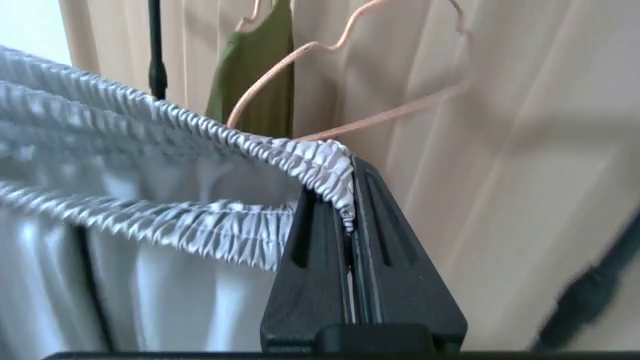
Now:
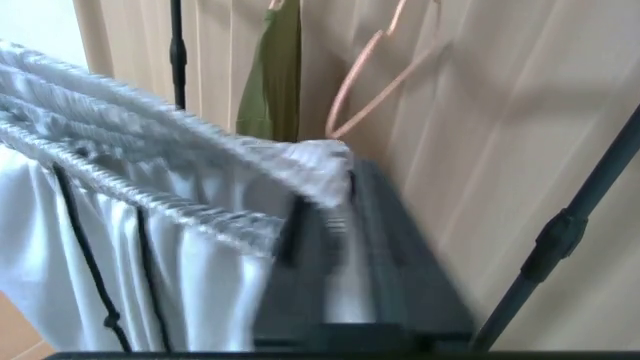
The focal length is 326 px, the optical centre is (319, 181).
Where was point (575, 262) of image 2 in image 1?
hidden
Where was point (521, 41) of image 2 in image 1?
[525, 68]
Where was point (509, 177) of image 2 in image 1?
[514, 212]
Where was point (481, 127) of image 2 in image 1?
[483, 158]
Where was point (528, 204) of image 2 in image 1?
[535, 241]
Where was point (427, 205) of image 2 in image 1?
[425, 239]
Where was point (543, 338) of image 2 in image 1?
out of view
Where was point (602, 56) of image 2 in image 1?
[614, 85]
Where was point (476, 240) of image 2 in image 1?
[479, 278]
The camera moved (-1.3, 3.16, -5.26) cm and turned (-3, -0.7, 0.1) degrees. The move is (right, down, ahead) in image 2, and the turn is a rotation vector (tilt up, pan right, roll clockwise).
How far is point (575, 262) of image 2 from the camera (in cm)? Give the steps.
Match in image 1: hidden, so can't triangulate
Depth by eye ≈ 63.0 cm
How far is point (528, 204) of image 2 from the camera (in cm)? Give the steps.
Match in image 1: (535, 241)
Lens distortion: small
Without the rotation = (535, 241) rotated by (3, 0.7, -0.1) degrees = (539, 224)
Disparity in y = 224 − 204 = 20 px
Pixels from centre = 224 − 181 = 43 px
Depth = (focal length × move down − pixels from centre × move ahead) ÷ disparity = (326 × 3.16 − 43 × (-5.26)) ÷ 20 = (1030.16 − (-226.18)) ÷ 20 = 1256.34 ÷ 20 = 62.8 cm
